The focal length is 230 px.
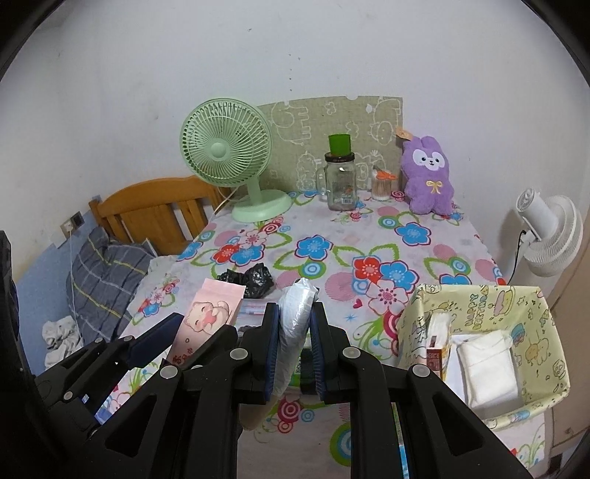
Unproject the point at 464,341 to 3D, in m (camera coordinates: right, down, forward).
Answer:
(0.221, 0.115, 0.216)

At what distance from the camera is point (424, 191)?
46.9cm

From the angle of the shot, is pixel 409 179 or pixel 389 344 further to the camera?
pixel 409 179

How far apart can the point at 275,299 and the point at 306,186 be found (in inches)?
17.28

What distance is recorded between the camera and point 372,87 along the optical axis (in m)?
0.458

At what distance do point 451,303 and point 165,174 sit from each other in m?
0.937

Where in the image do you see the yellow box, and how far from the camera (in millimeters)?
(479,305), 194 millimeters

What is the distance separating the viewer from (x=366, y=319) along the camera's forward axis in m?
0.304

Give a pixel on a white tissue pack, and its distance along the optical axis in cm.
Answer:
(295,313), 11.2 cm

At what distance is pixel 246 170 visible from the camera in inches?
18.60

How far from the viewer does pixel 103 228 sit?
0.968m

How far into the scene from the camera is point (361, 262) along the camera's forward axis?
0.401m

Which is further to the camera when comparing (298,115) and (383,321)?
(298,115)

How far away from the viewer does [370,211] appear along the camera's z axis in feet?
1.756

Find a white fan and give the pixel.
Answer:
(549, 236)

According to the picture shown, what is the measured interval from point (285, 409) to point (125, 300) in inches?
32.35

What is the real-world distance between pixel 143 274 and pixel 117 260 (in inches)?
7.40

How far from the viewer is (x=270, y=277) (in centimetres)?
35.7

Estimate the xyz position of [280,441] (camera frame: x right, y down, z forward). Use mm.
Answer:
(-15, 209, 187)

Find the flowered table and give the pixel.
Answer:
[435, 220]

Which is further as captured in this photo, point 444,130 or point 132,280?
point 132,280
